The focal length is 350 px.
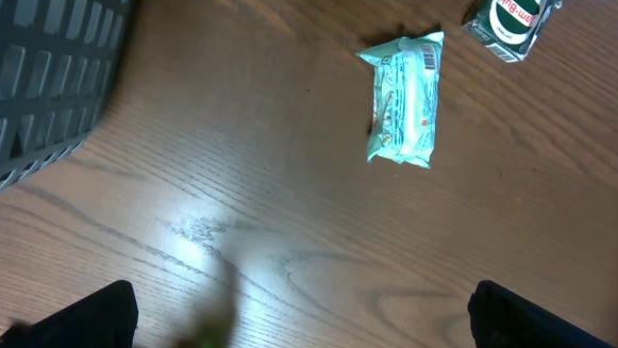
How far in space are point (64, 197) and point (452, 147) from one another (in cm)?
39.4

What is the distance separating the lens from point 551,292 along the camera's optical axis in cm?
41.1

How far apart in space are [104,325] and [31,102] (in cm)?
15.8

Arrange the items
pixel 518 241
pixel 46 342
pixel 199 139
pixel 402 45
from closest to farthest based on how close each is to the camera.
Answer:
pixel 46 342 < pixel 402 45 < pixel 199 139 < pixel 518 241

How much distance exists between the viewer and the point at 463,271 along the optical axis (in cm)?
39.3

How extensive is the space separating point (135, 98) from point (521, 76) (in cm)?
38.0

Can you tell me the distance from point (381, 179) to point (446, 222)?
0.09 meters

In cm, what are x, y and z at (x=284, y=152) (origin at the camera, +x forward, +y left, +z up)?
(34.5, 2.5, 2.1)

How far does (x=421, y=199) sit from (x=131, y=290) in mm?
323

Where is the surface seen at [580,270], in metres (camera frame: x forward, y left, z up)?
(0.408, -0.319, -0.114)

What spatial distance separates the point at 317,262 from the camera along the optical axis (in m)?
0.37

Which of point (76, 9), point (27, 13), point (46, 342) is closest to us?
point (46, 342)

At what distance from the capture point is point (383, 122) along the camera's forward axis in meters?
0.32

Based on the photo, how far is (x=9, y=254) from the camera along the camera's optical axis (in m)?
0.34

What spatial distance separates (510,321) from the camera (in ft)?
0.25

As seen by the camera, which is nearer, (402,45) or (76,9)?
(76,9)

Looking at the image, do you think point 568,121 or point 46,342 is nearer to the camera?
point 46,342

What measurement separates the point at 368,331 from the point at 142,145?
0.32 m

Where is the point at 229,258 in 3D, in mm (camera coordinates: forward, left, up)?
(362, 85, -89)

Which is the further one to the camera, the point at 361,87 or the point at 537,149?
the point at 537,149

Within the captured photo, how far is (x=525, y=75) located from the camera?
353 millimetres

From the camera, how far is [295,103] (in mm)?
336

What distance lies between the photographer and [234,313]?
37.6cm
